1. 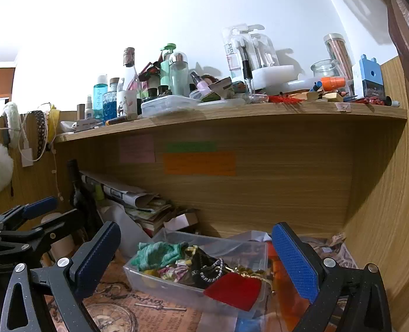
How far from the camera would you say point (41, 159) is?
~0.345 meters.
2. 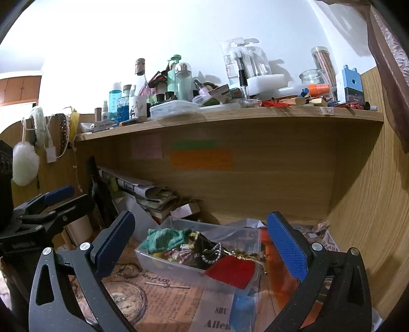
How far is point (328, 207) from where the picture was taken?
~0.361 meters.
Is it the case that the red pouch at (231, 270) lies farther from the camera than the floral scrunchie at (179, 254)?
No.
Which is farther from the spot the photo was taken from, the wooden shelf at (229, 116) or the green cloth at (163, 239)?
The green cloth.
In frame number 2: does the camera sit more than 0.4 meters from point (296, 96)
No.
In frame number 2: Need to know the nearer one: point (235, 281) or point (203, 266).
Point (235, 281).
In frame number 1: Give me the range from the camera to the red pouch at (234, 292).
~0.222 meters.
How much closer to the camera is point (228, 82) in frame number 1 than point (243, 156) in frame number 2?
0.234 meters.
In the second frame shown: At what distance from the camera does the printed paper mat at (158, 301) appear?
~0.229 meters.
